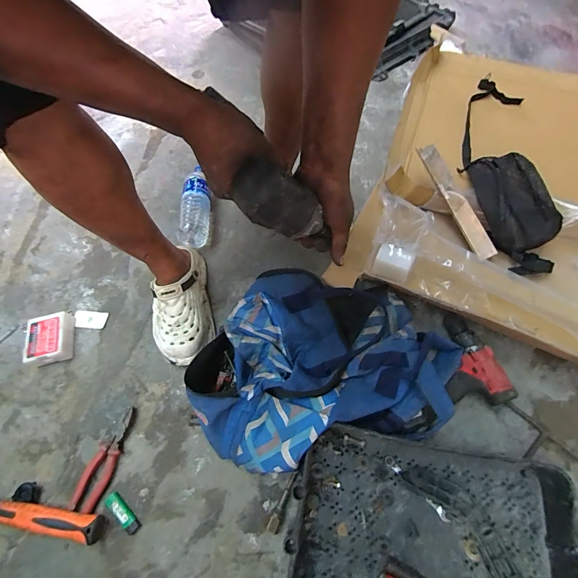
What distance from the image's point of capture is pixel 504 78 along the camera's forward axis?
3.392ft

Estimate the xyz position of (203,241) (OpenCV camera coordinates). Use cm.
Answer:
(-21.7, -12.1, 82.5)

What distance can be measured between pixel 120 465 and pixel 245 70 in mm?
1368

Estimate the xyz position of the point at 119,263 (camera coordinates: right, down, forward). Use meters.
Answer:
(-0.445, -0.068, 0.857)

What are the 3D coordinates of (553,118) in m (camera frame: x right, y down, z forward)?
(0.766, -0.494, 0.945)

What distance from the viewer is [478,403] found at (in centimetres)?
64.0

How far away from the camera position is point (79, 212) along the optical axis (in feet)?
1.693

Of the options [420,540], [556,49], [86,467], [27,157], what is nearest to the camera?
[27,157]

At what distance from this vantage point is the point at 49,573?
1.923 feet

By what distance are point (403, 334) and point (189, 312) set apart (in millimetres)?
439

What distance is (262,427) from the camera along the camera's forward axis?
555 millimetres

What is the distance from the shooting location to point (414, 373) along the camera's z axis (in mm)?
574

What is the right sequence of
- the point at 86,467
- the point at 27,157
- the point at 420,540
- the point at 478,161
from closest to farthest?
the point at 27,157
the point at 420,540
the point at 86,467
the point at 478,161

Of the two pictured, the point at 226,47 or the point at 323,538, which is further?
the point at 226,47

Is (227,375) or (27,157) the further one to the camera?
(227,375)

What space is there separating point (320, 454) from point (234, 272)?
18.14 inches

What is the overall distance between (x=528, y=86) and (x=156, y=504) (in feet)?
4.838

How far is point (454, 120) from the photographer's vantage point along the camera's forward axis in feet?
3.029

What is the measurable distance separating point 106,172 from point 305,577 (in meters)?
0.695

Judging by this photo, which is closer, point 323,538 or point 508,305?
point 323,538

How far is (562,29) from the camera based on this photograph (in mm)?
1162

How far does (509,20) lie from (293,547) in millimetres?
1749

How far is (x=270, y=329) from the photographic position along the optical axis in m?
0.641
